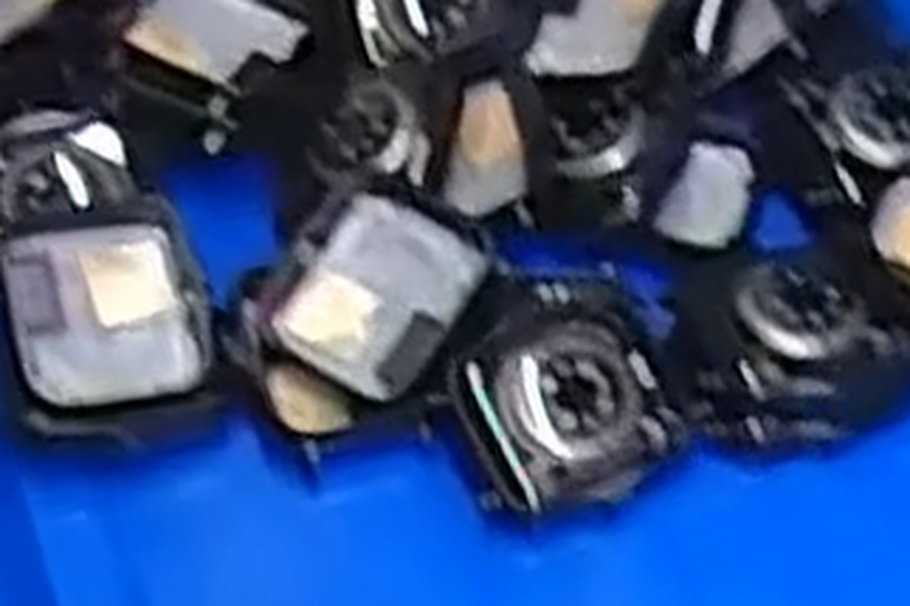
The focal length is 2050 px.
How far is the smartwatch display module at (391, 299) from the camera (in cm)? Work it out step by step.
Endpoints: (422, 206), (318, 380)
Actual span ≈ 4.0 cm
Apparent span = √((422 − 318)² + (380 − 206)²) = 203 px
Depth = focal length × actual span ÷ apparent span = 2050 × 4.0 ÷ 203 = 40.4 cm
